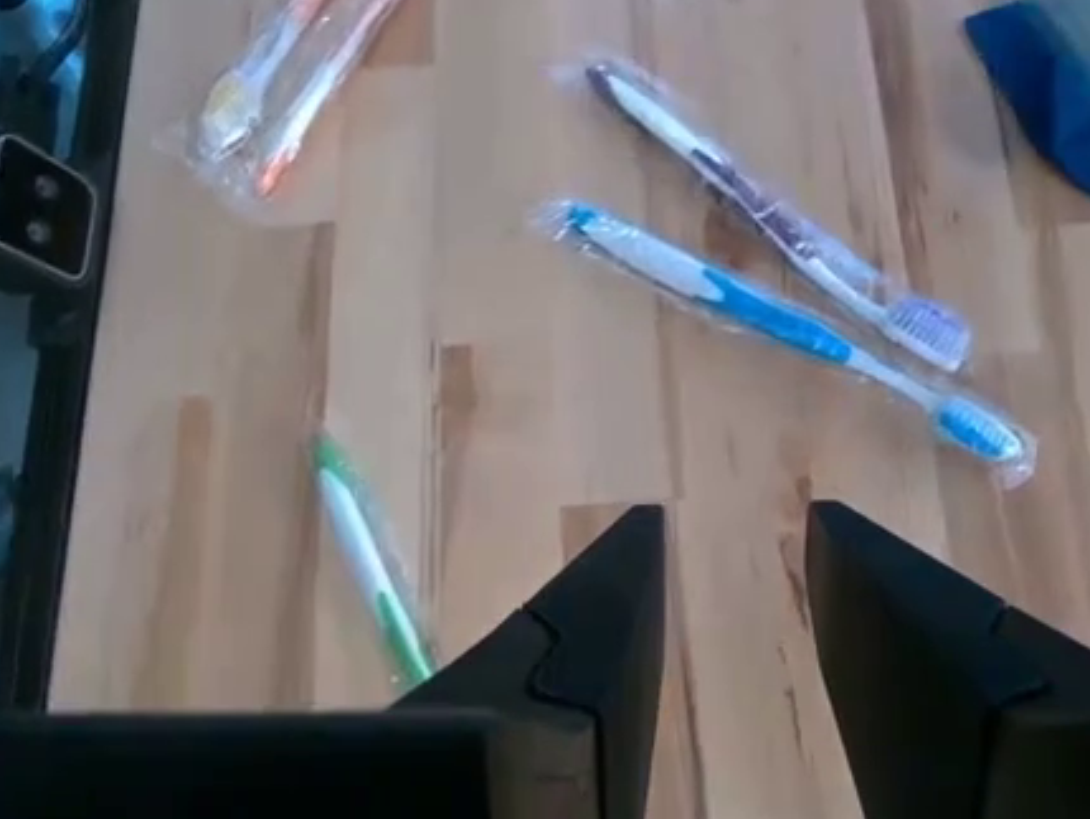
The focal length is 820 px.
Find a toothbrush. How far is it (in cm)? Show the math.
Pixel: (921, 325)
Opposite edges: (586, 70), (964, 360)
Span in the image = √((964 - 586)² + (360 - 70)²) = 476 px
Physical span ≈ 18.7 cm
Distance = focal length × physical span / span in the image = 820 × 18.7 / 476 = 32.2 cm
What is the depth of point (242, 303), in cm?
31.8
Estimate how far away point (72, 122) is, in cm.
33.8
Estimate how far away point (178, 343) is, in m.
0.316
